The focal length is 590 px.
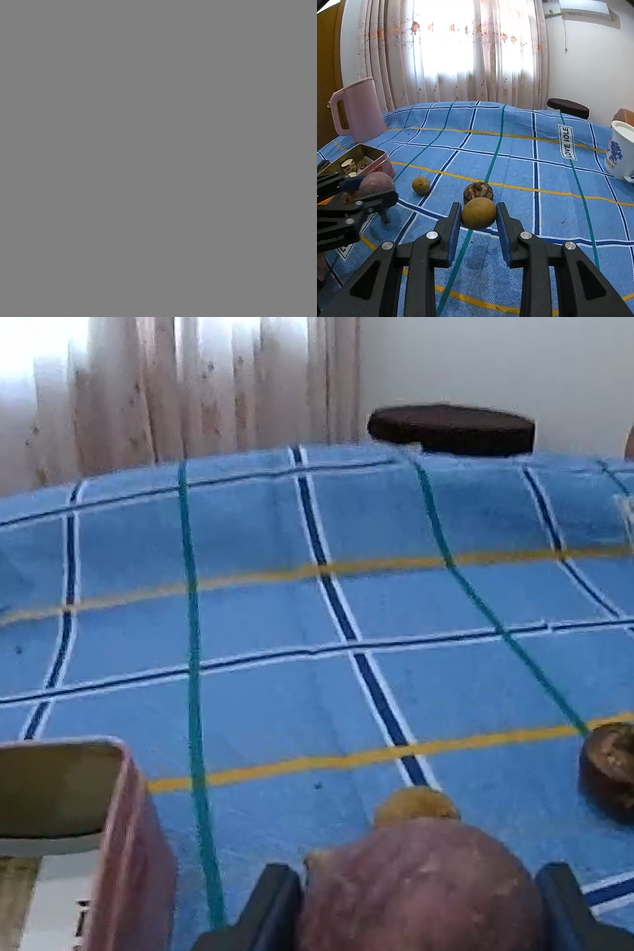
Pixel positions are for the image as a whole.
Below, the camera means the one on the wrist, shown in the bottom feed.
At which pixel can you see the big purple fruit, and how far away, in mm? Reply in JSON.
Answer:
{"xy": [419, 937], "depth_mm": 80}

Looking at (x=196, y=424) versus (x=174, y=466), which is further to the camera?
(x=196, y=424)

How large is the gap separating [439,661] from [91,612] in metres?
0.20

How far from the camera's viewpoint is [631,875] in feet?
0.51

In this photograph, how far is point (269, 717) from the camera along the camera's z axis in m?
0.24

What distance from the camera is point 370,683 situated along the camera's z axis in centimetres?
25.6

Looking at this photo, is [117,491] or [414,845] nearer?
[414,845]

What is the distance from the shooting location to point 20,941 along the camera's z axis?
0.492 feet

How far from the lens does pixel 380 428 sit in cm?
200.1

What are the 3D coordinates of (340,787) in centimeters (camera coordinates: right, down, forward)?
(0.8, 5.4, 20.2)

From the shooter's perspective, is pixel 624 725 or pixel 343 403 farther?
pixel 343 403

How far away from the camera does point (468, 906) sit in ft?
0.27

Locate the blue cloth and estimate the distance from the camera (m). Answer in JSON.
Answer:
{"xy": [338, 575], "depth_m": 0.346}

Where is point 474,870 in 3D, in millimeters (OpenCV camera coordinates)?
(26, 39, 89)

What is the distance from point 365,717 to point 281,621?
93mm

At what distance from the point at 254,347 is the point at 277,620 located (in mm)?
1781

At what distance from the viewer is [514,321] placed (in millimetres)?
2113

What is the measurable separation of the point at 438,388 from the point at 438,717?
8.018 ft

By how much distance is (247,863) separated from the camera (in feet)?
0.58
